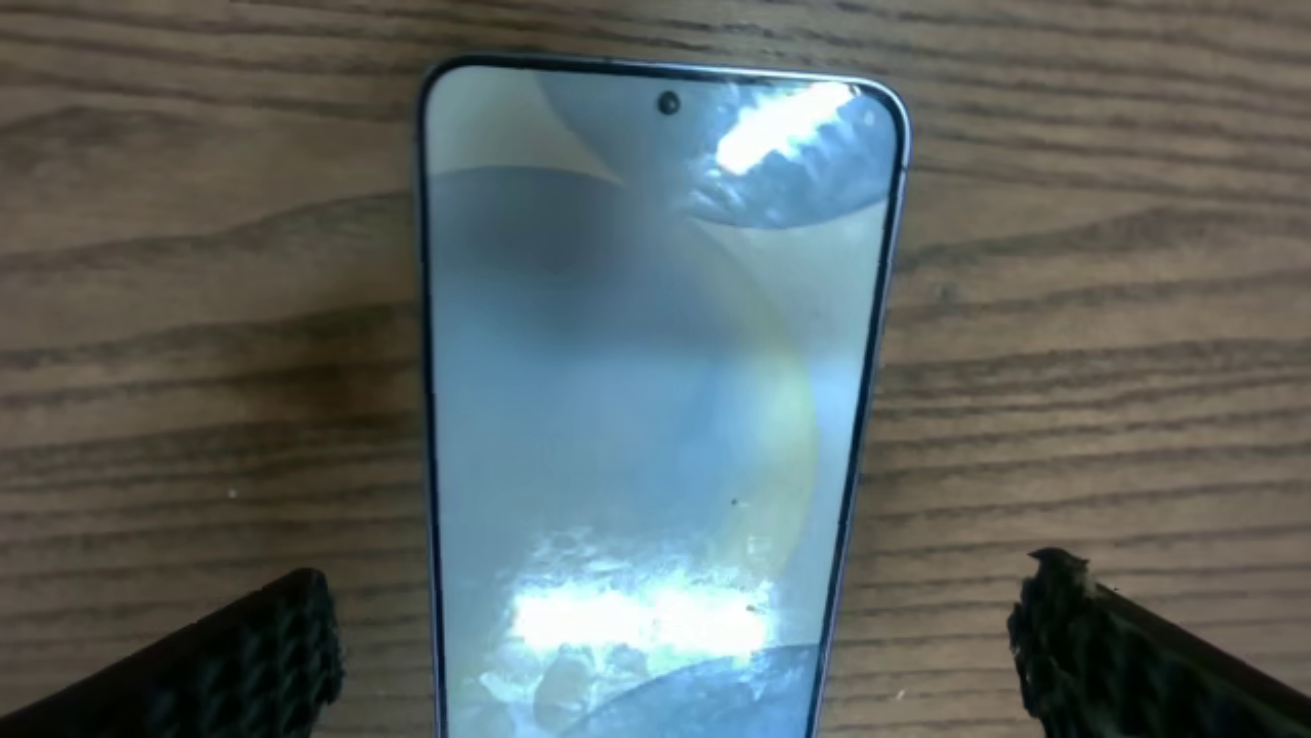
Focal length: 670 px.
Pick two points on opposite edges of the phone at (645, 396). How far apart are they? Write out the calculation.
Real span ≈ 7.5 cm
Edge pixels: (427, 396), (867, 396)
Span in the image = 867 − 427 = 440 px
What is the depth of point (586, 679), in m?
0.128
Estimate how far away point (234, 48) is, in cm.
10.1
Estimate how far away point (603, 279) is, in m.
0.107
